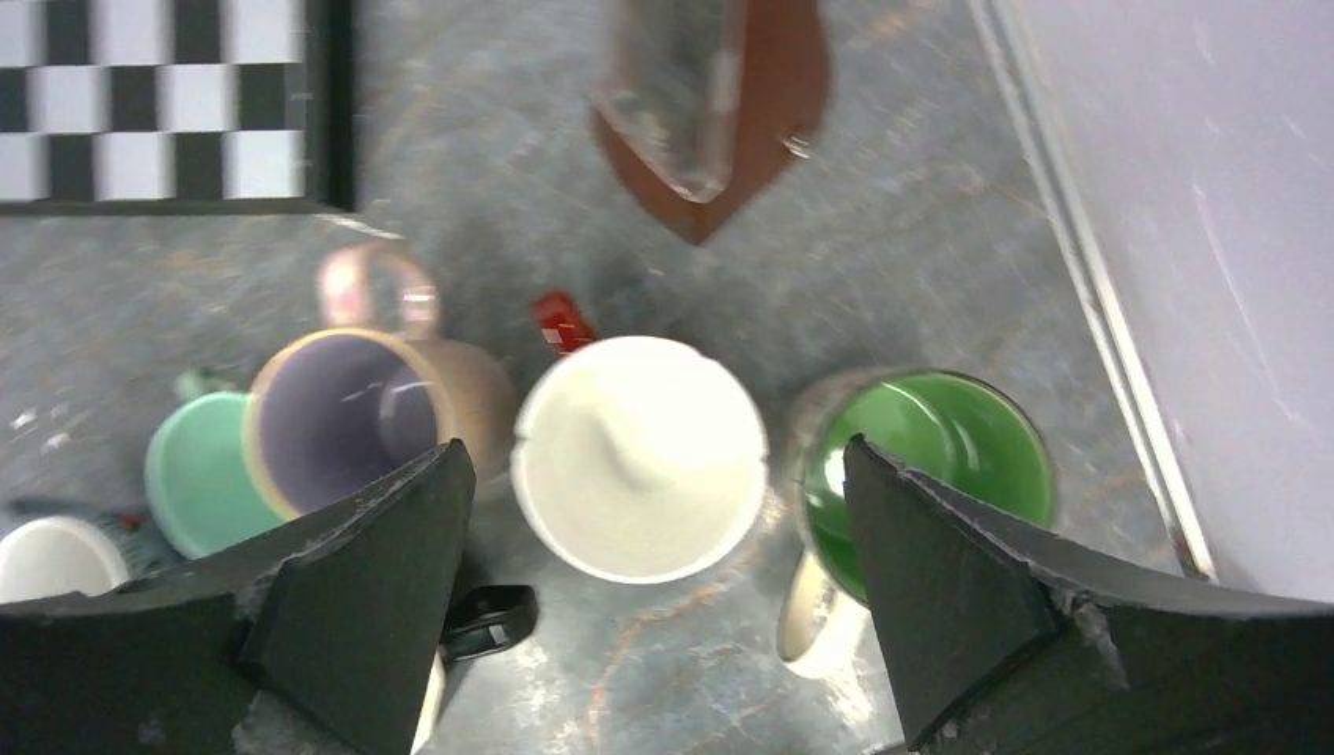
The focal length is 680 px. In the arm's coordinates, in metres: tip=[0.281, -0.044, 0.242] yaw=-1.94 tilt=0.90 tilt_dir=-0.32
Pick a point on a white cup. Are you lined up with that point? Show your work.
White cup: at (641, 456)
Spot straight below the gripper: (685, 418)
Error right in the image ≈ -0.024 m
Error up in the image ≈ -0.021 m
Image right, in the arm's axes = (cos(yaw), sin(yaw)) = (cos(-1.94), sin(-1.94)) = (-0.361, -0.933)
Image up, in the arm's axes = (-sin(yaw), cos(yaw)) = (0.933, -0.361)
Move = error right × image right + error up × image up = -0.024 × (-0.361, -0.933) + (-0.021) × (0.933, -0.361) = (-0.011, 0.030) m
Goal = tip + move = (0.281, -0.044) + (-0.011, 0.030) = (0.270, -0.014) m
Length of the move = √((-0.011)² + 0.030²) = 0.032 m
Lined up (within 0.02 m)? 0.032 ≥ 0.02, so no
